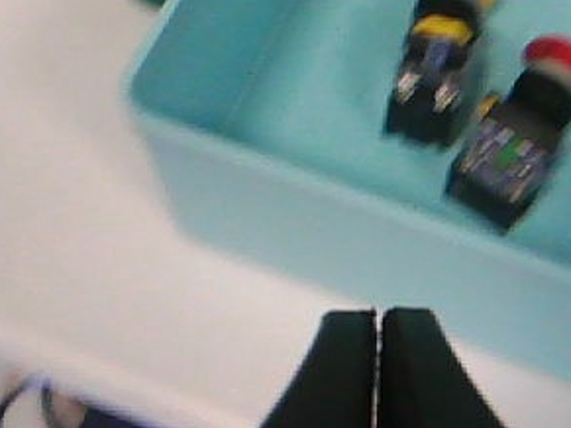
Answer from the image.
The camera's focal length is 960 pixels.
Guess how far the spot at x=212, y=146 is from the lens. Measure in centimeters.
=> 30 centimeters.
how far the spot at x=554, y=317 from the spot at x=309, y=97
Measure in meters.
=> 0.16 meters.
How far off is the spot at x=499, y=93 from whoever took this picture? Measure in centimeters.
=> 43 centimeters.
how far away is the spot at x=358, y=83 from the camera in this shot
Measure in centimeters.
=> 43 centimeters.
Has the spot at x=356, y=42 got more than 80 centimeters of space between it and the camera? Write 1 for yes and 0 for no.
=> 0
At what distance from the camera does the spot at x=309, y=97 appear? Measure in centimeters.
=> 43 centimeters.
